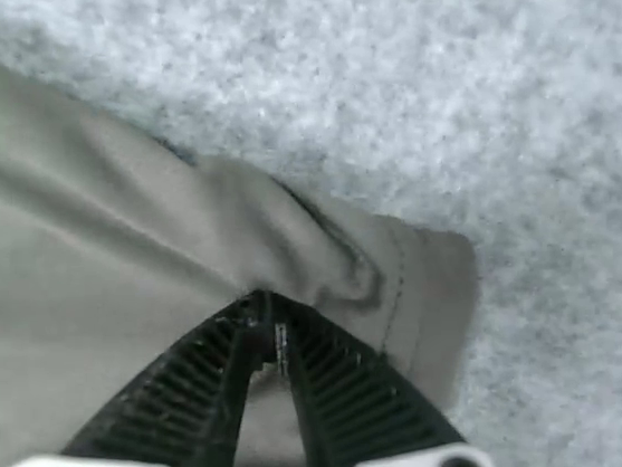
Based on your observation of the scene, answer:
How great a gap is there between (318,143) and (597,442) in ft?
0.370

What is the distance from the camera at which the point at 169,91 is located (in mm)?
104

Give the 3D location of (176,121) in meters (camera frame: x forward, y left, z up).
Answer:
(0.106, 0.028, 0.023)

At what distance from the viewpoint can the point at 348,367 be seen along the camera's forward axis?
104 mm

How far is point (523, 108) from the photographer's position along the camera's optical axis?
101mm

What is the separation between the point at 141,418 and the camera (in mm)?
88

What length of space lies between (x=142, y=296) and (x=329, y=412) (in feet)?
0.184

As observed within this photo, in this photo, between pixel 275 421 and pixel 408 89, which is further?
pixel 275 421

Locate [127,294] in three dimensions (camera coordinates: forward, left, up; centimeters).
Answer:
(12.2, 4.4, -1.5)

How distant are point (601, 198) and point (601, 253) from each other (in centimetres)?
1.3

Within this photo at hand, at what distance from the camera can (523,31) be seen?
95 mm

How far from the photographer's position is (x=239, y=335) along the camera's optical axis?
112mm

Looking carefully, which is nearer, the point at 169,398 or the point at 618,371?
the point at 169,398

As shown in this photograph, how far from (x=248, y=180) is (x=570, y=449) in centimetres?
11.5

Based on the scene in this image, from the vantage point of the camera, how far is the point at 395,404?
3.65 inches

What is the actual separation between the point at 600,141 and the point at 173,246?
0.093 meters

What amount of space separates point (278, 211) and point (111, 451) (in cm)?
5.6

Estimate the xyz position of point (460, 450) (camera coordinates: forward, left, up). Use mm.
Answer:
(79, -23, -34)

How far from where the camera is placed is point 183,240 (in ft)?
0.377

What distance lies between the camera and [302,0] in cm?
9.5
